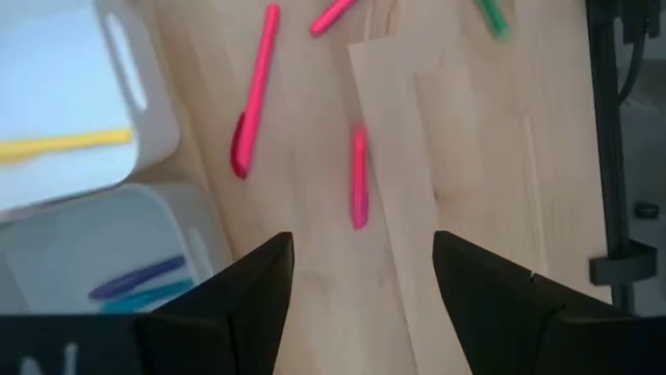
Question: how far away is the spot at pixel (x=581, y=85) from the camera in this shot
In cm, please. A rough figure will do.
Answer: 28 cm

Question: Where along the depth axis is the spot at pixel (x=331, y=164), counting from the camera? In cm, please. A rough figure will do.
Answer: 28 cm

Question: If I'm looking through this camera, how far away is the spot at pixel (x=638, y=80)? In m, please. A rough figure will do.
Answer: 0.27 m

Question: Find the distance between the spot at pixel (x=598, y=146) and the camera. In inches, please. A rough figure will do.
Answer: 12 in

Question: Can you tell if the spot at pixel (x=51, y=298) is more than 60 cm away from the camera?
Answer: no

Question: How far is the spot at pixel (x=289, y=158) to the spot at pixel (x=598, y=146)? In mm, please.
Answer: 271 mm

